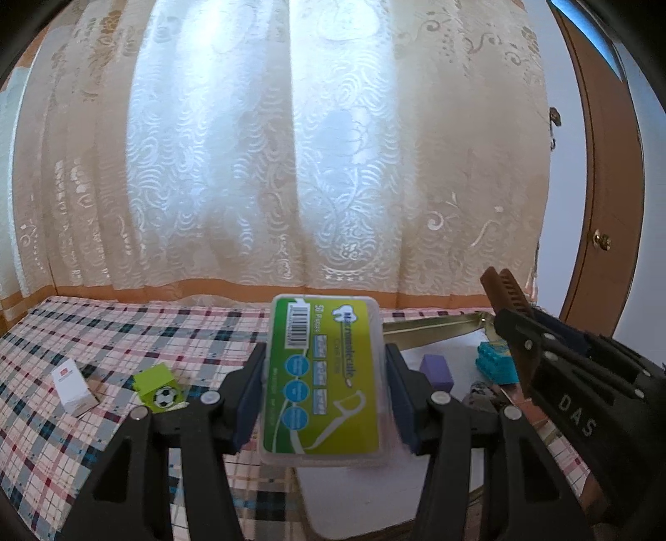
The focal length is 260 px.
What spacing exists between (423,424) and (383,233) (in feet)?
1.028

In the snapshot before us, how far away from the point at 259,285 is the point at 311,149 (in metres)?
0.214

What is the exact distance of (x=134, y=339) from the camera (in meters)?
0.276

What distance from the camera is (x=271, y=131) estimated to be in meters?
0.274

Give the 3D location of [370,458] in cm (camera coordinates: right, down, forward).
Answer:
(1.6, 6.3, 7.7)

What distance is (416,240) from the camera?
37.2 cm

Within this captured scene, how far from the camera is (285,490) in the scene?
13.9cm

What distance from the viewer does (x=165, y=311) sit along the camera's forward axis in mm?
353

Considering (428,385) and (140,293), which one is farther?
(140,293)

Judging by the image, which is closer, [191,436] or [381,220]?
[191,436]

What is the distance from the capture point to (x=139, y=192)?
28.6cm

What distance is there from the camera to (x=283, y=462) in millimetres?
76

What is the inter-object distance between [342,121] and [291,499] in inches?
15.78

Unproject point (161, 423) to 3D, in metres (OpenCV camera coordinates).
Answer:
(-0.055, 0.047, 0.063)

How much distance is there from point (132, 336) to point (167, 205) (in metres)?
0.201

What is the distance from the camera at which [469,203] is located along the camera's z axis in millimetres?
338

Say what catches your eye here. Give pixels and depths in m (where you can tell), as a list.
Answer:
- gold metal tray (437,323): 0.298 m
- green football cube (158,387): 0.180 m
- purple block (436,371): 0.181 m
- small white box (74,387)
- green label (323,375): 0.096 m
